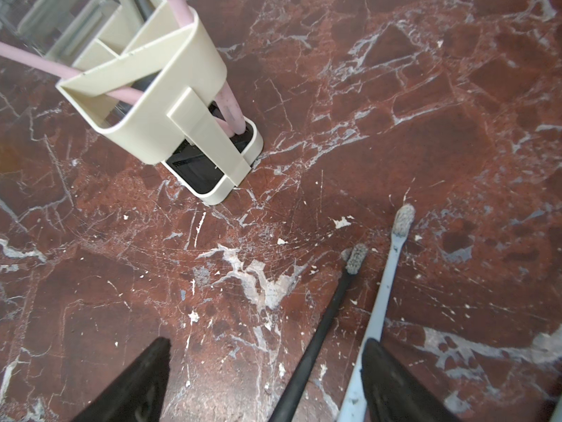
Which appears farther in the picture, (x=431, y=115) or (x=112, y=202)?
(x=112, y=202)

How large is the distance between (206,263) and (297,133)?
13.8cm

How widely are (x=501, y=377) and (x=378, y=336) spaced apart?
0.219 ft

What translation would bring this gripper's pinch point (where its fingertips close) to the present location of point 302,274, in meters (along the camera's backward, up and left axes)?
(-0.092, 0.005, -0.023)

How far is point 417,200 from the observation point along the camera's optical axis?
18.4 centimetres

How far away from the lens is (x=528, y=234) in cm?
16.4

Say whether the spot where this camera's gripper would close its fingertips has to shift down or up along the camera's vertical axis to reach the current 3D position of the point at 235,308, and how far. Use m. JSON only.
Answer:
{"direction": "down", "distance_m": 0.023}

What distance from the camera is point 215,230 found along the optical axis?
0.21 metres

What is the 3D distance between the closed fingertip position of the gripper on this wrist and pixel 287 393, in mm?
95

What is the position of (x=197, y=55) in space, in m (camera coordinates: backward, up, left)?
(-0.125, 0.078, 0.045)

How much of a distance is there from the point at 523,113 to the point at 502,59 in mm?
47

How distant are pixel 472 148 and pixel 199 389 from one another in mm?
266

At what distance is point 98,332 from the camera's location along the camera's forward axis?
0.697 feet

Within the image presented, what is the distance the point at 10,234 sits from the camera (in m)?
0.28

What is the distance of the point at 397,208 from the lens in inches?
7.29

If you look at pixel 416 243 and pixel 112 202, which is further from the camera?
pixel 112 202

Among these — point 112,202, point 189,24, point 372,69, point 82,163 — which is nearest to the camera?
point 189,24

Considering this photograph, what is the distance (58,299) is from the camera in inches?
9.19

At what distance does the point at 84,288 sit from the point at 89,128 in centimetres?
19.3

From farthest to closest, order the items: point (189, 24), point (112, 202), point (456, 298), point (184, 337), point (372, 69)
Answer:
point (112, 202) → point (372, 69) → point (184, 337) → point (456, 298) → point (189, 24)

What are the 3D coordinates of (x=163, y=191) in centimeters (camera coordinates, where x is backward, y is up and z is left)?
(-23.9, 1.9, 12.3)

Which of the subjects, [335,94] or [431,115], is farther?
[335,94]

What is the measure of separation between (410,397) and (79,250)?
31.2cm

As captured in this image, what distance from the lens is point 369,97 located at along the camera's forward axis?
0.21m

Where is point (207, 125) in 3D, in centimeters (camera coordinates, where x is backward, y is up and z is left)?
(-15.2, 5.2, 4.9)

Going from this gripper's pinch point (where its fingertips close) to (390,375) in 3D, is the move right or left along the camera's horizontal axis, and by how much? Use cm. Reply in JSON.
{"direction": "right", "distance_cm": 4.0}

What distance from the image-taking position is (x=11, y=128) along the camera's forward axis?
33.9 cm
